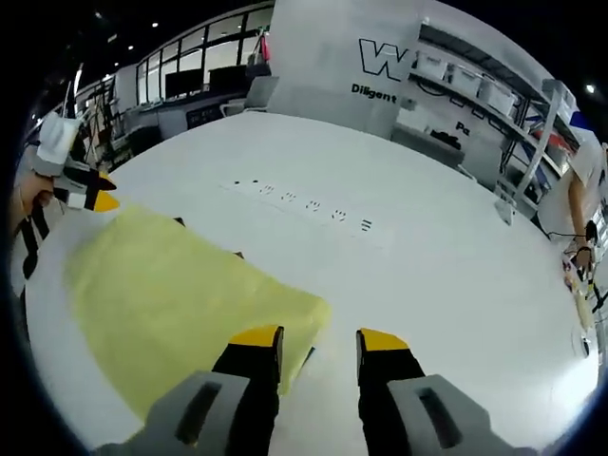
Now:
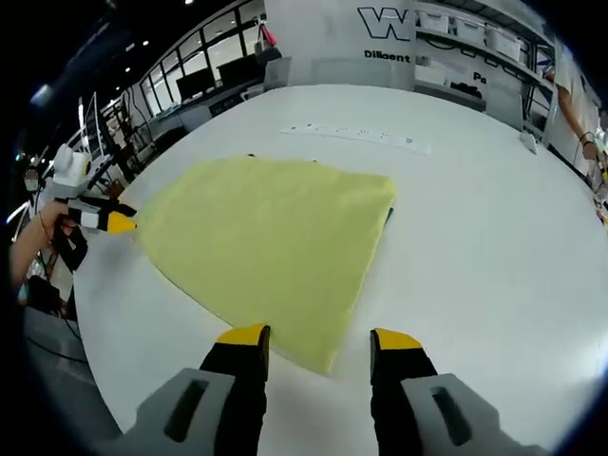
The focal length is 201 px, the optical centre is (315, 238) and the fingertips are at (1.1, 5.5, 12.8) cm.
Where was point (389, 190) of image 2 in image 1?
[318, 318]
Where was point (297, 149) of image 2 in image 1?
[231, 219]
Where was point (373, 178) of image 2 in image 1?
[302, 297]
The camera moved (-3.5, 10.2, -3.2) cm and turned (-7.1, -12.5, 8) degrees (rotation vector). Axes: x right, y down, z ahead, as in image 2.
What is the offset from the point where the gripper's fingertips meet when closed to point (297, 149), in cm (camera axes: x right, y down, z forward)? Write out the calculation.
Same point in image 1: (231, 219)
Lens distortion: too large to triangulate
Depth by eye: about 30.2 cm
Right of the camera: about -2.9 cm
Down from the camera: about -14.4 cm
Offset = (right, down, depth) - fingertips = (-2.9, -14.4, 30.2) - (1.1, 5.5, 12.8) = (-4.0, -19.9, 17.4) cm
If I closed now, would that point be between the fingertips? no
